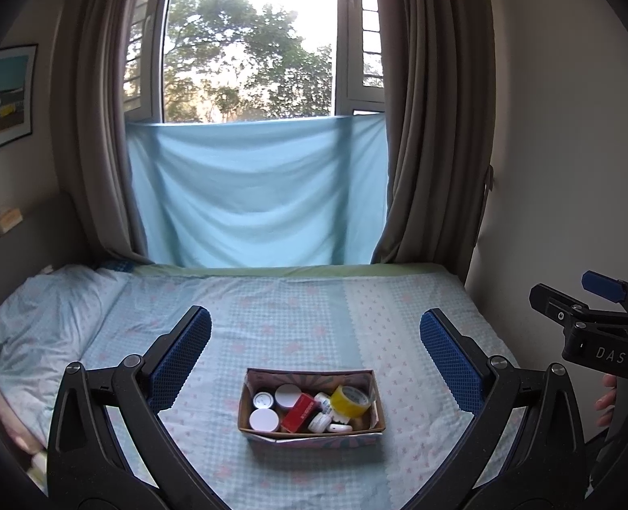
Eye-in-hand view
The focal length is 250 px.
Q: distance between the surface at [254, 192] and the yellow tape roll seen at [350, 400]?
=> About 92.2 centimetres
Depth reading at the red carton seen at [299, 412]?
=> About 49.1 centimetres
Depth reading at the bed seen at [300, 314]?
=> About 83.3 centimetres
